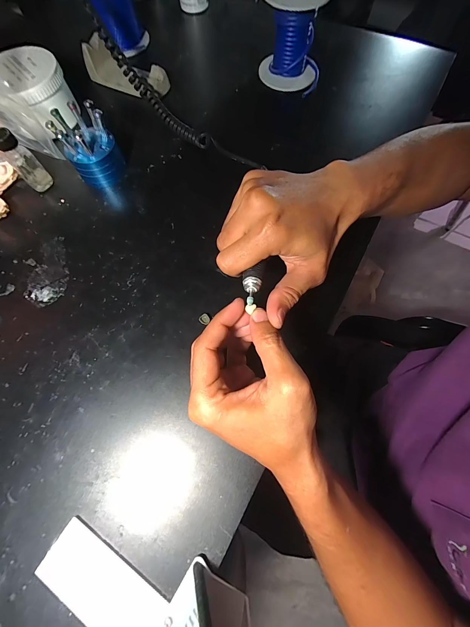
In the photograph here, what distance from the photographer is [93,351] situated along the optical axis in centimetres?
26.8

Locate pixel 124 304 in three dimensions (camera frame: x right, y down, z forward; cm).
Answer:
(-11.8, -1.0, 28.4)

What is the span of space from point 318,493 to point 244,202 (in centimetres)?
21.5

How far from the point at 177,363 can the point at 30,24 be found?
0.692 metres

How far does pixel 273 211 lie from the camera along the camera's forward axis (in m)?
0.191

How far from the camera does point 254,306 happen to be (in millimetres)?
205

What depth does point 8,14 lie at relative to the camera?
46.5 cm

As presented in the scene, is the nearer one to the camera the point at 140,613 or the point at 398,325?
the point at 140,613

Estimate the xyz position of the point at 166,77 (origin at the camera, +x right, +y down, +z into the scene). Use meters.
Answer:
(-0.099, -0.340, 0.381)

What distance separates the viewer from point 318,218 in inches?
8.24

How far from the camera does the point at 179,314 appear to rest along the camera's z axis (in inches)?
10.92

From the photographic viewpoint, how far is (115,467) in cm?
23.2

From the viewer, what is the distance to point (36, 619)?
201 millimetres

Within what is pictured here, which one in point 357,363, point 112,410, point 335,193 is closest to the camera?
point 335,193

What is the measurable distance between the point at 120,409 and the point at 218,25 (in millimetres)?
638

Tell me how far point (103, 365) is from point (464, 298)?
1468mm

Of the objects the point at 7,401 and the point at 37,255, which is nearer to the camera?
the point at 7,401

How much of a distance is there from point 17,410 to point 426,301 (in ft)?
4.604

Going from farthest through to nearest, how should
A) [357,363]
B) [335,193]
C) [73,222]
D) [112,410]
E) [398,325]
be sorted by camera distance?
[398,325] > [357,363] > [73,222] > [112,410] > [335,193]

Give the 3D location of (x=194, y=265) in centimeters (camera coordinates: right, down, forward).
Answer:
(-4.6, -5.5, 29.8)

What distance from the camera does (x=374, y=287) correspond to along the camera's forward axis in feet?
3.075

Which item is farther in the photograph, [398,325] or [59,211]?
[398,325]

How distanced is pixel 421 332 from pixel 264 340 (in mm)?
638
